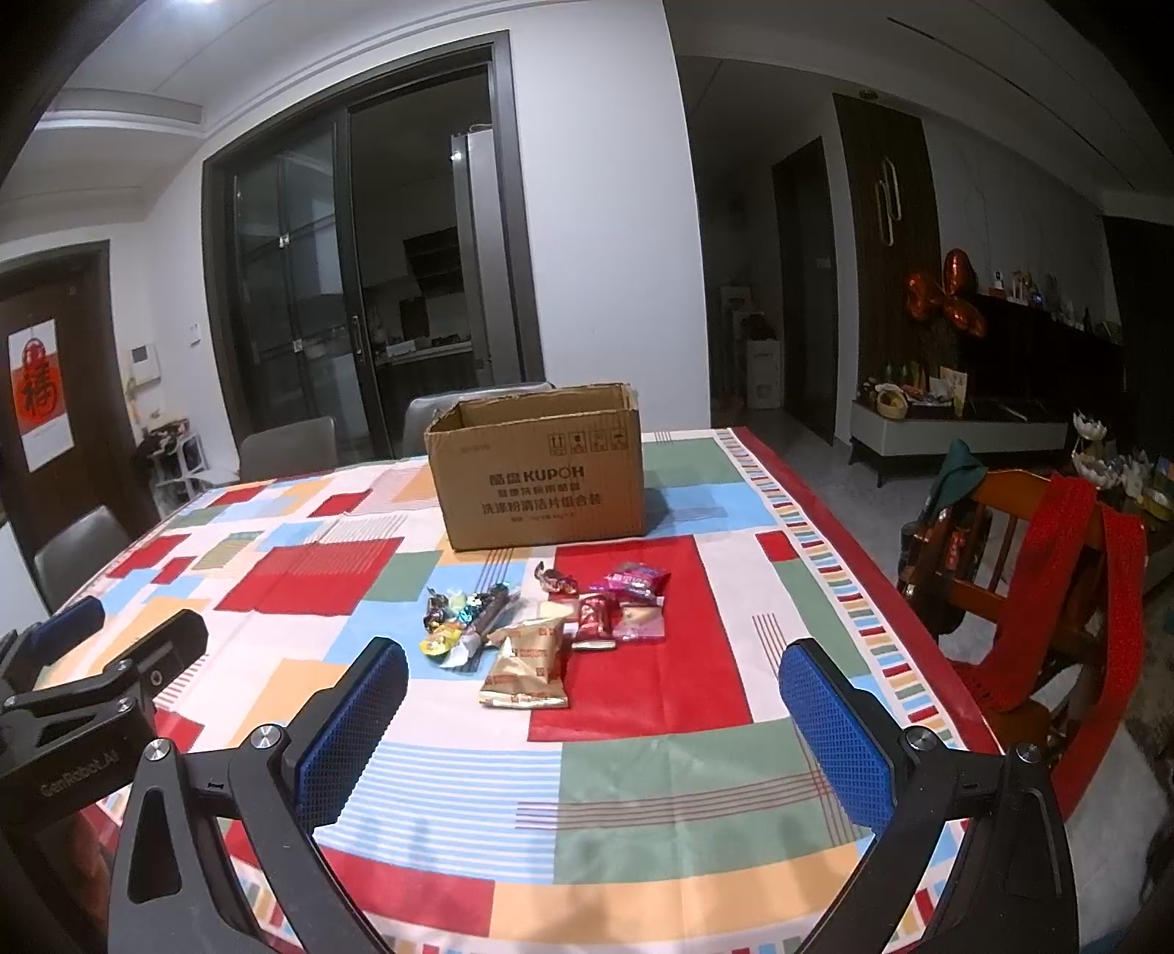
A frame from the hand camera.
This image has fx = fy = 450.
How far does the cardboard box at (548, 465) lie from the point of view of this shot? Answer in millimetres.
~479 millimetres.
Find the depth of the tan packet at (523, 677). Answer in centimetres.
~31.0 centimetres.
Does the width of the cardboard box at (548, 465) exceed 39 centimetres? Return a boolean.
False
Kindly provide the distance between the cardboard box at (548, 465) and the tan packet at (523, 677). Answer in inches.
~9.4 inches.
